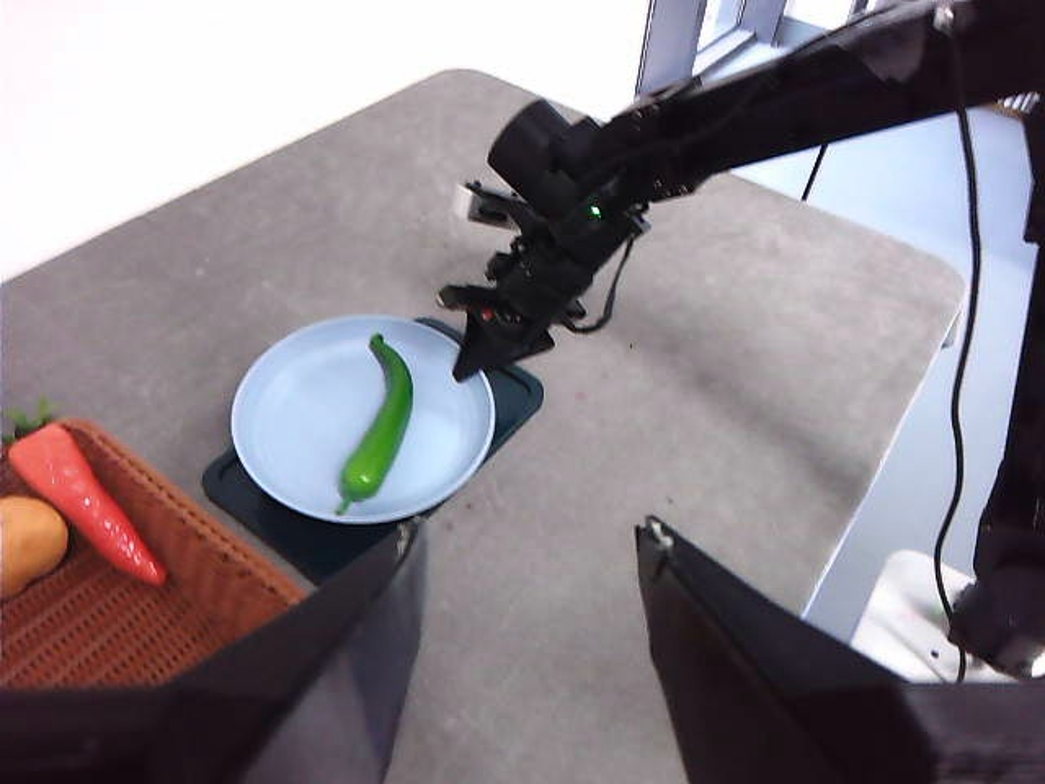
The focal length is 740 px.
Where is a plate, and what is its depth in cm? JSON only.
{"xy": [306, 400], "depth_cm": 65.2}
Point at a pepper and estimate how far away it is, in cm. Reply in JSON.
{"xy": [44, 458], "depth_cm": 50.9}
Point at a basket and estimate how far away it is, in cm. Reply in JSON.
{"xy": [88, 624], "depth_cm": 49.6}
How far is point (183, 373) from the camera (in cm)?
67.1
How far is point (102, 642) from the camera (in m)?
0.488
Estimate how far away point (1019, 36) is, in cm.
33.6
